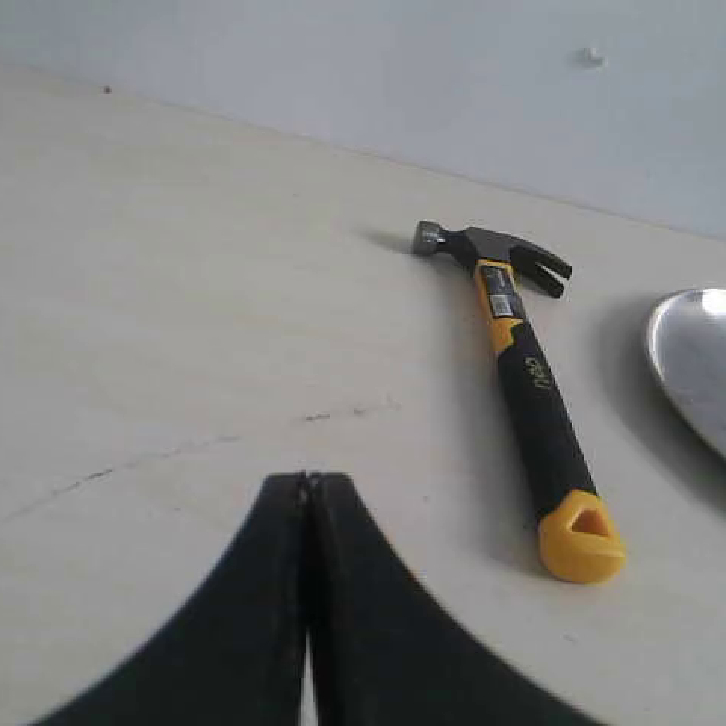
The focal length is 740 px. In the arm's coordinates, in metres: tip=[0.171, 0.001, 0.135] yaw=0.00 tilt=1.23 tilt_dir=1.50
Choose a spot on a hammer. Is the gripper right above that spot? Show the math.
Hammer: pixel (521, 377)
Spot straight below the gripper: below the image
Gap right in the image ≈ 0.150 m
Gap up in the image ≈ 0.220 m
Image right, in the arm's axes = (cos(yaw), sin(yaw)) = (cos(0.00), sin(0.00)) = (1.000, 0.000)
Image up, in the arm's axes = (-sin(yaw), cos(yaw)) = (0.000, 1.000)
Move = gap right * image right + gap up * image up = 0.150 * (1.000, 0.000) + 0.220 * (0.000, 1.000) = (0.150, 0.220) m
Goal = tip + move = (0.171, 0.001) + (0.150, 0.220) = (0.321, 0.221) m
Length of the move = sqrt(0.150^2 + 0.220^2) = 0.266 m
Lined up (within 0.02 m)? 0.266 >= 0.02, so no
